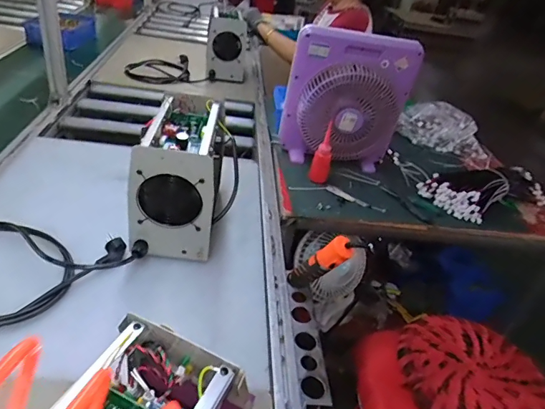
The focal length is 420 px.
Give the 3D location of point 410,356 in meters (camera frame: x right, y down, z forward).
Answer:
(0.303, 0.335, 0.931)

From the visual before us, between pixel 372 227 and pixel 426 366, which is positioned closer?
pixel 426 366

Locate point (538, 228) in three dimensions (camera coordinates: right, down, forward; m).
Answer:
(0.694, 0.064, 1.103)

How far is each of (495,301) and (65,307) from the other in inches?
52.18

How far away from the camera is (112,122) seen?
4.568ft

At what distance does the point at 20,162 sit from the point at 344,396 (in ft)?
3.663

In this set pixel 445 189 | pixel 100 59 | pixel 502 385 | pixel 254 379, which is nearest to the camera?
pixel 254 379

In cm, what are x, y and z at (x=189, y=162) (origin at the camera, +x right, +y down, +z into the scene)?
(-14.1, -7.1, 71.5)

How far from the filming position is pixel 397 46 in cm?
105.0

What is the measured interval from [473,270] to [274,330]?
91.1 cm

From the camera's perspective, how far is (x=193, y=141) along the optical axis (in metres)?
0.828

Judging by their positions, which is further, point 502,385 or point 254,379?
point 502,385

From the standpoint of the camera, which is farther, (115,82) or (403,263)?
(115,82)

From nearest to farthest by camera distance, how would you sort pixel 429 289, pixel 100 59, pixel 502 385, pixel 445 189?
1. pixel 502 385
2. pixel 445 189
3. pixel 429 289
4. pixel 100 59

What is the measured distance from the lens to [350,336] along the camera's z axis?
1356 mm

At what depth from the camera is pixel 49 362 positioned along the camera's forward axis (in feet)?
2.085

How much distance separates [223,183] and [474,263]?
86.1 centimetres

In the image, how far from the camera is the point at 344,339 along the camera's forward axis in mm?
1358

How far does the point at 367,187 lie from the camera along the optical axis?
1.144 m

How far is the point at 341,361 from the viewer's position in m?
1.373

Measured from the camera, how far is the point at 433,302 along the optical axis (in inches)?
57.54

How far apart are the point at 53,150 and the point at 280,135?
612 millimetres

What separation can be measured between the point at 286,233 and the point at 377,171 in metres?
0.383
